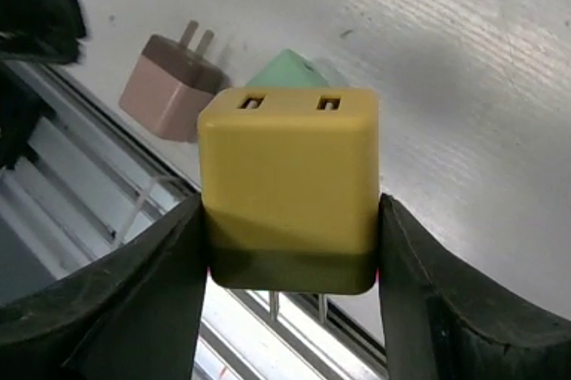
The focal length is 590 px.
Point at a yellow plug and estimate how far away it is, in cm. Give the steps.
Pixel: (289, 157)
Edge pixels: (289, 88), (289, 291)
Size in the image = 291 - 88 = 203 px
Actual size ≈ 4.7 cm
Distance from the camera = focal length * actual size / size in the image = 590 * 4.7 / 203 = 13.7 cm
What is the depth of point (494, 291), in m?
0.087
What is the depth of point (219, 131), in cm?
12.6
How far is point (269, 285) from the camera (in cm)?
13.8
